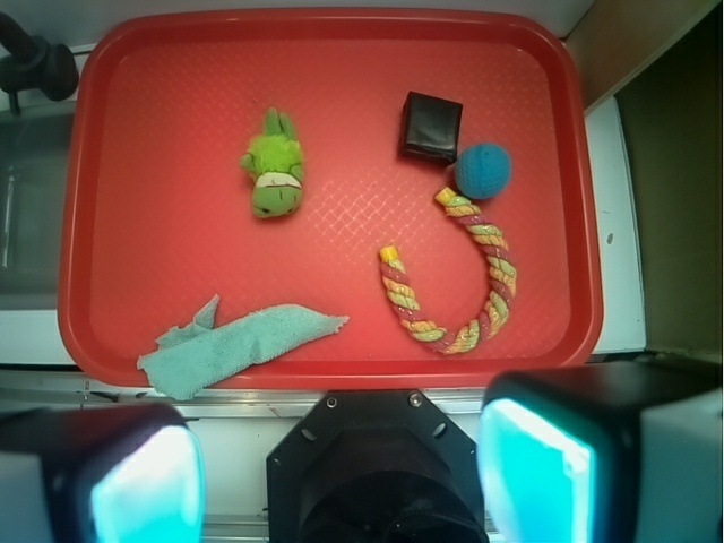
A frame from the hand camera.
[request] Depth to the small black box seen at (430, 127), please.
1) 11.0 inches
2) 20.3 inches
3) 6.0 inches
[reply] 1)
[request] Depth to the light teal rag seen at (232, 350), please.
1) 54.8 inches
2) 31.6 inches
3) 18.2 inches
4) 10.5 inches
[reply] 4)
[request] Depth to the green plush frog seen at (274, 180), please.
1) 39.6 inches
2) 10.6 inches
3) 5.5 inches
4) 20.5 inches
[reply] 2)
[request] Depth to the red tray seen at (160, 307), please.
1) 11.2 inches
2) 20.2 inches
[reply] 1)
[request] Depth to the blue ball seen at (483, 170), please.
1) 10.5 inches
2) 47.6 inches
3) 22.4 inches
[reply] 1)
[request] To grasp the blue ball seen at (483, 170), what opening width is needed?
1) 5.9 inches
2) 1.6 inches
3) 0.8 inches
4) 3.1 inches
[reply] 2)
